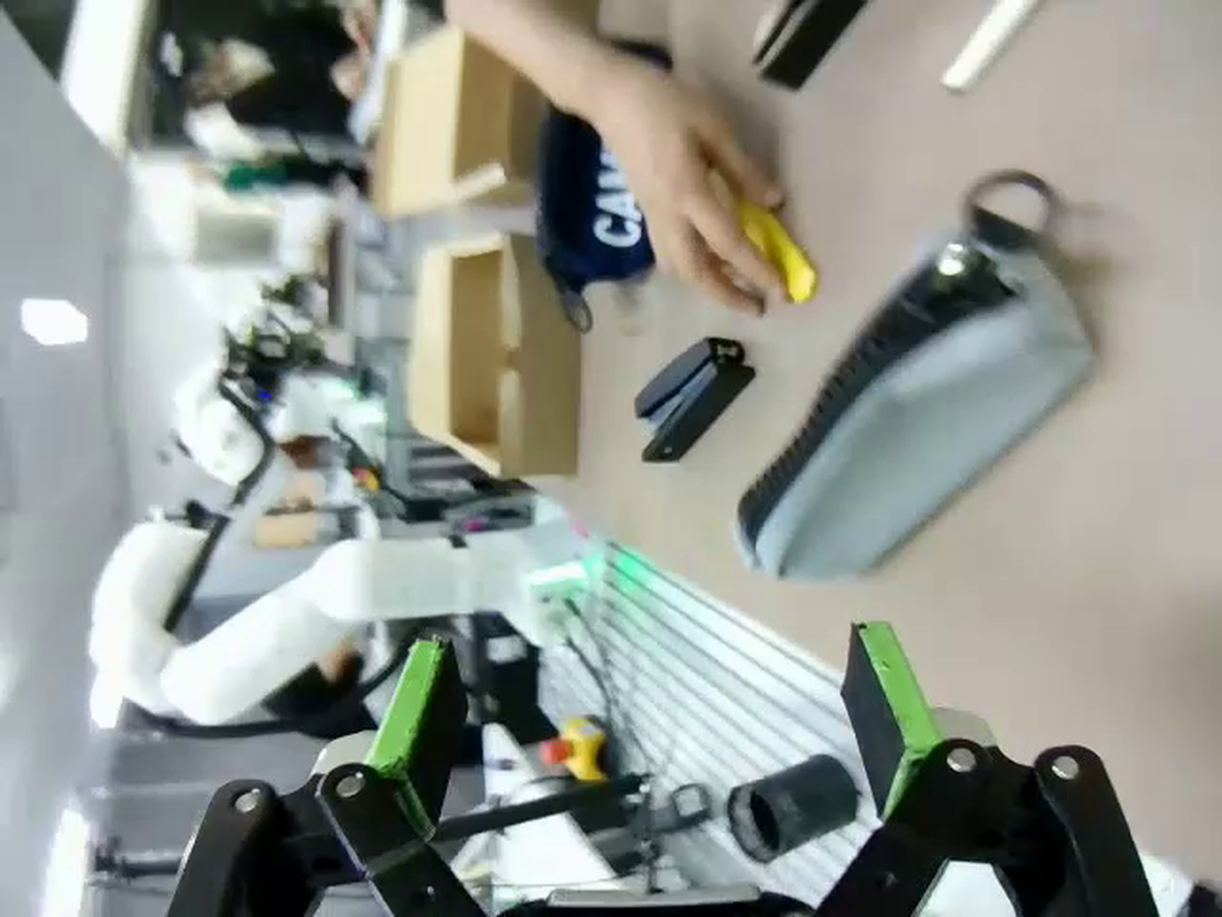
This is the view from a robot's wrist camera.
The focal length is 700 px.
- Tell me the coordinates of the stapler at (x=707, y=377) in the camera's frame of reference, where the axes are x right, y down, z forward, in inches.
= (2.6, -2.6, 18.3)
